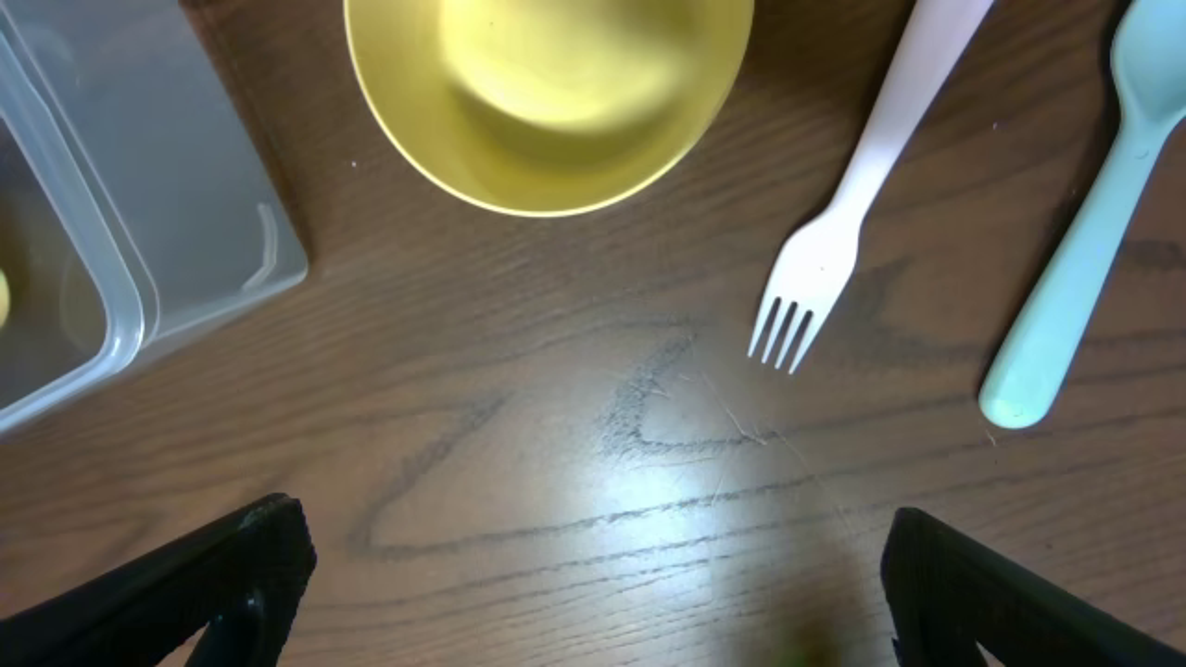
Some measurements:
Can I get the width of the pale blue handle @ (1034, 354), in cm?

roughly 1.8 centimetres

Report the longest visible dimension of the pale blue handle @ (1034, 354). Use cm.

roughly 10.3 centimetres

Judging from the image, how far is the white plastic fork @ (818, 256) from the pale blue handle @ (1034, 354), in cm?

roughly 8.1 centimetres

